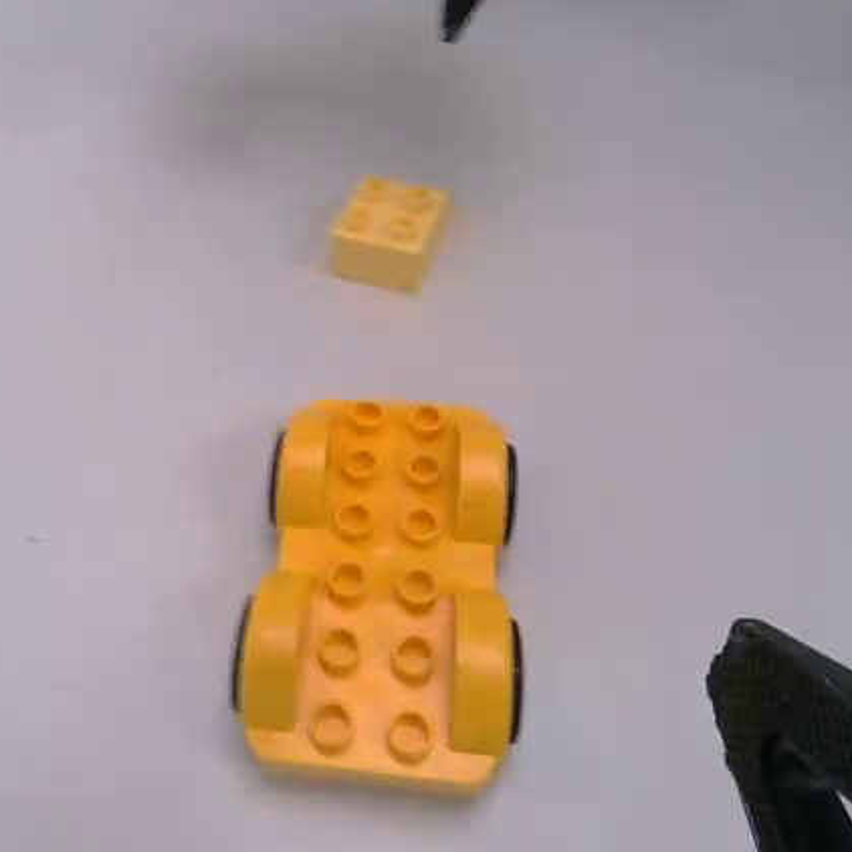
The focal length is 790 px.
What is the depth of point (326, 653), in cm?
16.6
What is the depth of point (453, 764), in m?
0.155
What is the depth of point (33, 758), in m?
0.178
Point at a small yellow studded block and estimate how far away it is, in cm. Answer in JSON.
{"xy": [386, 235], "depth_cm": 26.3}
